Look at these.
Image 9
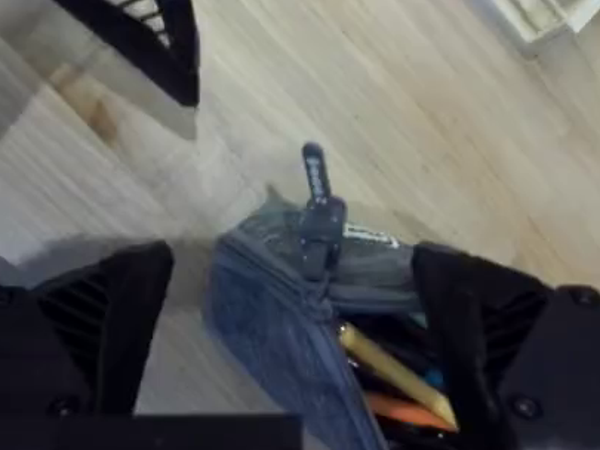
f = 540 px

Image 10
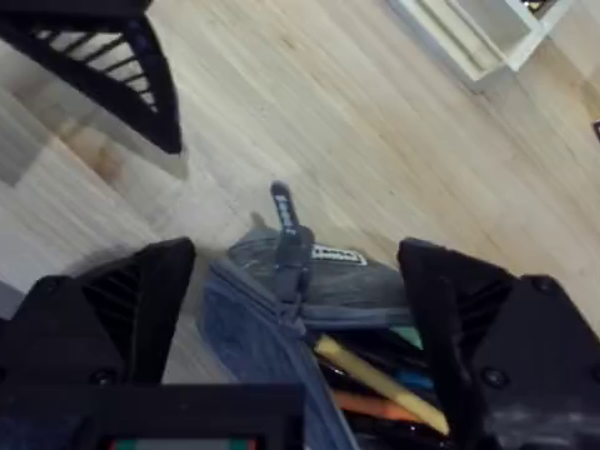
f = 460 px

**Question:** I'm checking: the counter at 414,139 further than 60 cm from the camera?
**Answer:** no

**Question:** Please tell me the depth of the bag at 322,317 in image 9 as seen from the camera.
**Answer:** 20.3 cm

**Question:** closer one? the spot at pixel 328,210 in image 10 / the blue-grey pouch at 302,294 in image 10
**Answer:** the blue-grey pouch at 302,294 in image 10

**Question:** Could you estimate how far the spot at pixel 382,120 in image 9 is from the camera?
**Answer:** 31.3 cm

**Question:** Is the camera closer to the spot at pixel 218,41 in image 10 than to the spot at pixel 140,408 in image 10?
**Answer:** no

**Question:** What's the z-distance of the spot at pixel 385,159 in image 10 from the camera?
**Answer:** 31.1 cm

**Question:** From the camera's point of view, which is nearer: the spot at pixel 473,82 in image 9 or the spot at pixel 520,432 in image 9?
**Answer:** the spot at pixel 520,432 in image 9

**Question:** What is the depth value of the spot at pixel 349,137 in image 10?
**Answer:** 30.5 cm

